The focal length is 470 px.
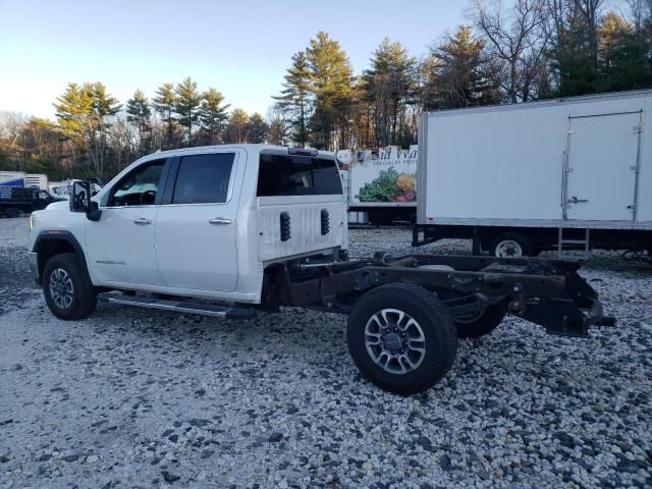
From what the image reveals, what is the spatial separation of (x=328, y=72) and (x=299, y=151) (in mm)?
39744

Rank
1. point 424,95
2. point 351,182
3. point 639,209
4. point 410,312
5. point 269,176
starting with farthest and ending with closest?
point 424,95, point 351,182, point 639,209, point 269,176, point 410,312

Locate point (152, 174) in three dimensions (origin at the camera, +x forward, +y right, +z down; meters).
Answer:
(5.32, -1.96, -0.79)

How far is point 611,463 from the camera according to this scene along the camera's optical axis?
2.85 m

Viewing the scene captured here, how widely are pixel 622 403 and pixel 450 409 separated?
130 cm

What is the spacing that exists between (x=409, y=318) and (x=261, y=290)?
159 centimetres

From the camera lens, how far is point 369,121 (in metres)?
41.9

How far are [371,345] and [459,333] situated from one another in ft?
5.30

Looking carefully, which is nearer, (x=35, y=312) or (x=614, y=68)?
(x=35, y=312)

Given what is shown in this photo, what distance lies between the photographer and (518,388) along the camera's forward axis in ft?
12.7

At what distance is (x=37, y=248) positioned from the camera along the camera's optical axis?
6172 millimetres

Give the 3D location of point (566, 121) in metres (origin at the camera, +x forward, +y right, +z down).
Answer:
(8.90, 4.55, -2.32)

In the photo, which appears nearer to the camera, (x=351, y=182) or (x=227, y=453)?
(x=227, y=453)

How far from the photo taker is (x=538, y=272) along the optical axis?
403 cm

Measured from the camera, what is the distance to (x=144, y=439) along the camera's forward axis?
3219 mm

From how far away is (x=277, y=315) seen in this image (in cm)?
637

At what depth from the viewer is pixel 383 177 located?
1914cm

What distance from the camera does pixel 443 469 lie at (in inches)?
112

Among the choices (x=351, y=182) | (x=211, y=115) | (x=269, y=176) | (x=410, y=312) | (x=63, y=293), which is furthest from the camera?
(x=211, y=115)

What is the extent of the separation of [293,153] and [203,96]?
52594mm

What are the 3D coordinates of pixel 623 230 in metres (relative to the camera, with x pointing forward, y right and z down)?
(8.91, 5.63, -0.26)

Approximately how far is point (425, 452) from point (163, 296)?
4.07 meters

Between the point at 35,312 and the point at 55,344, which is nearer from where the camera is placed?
the point at 55,344
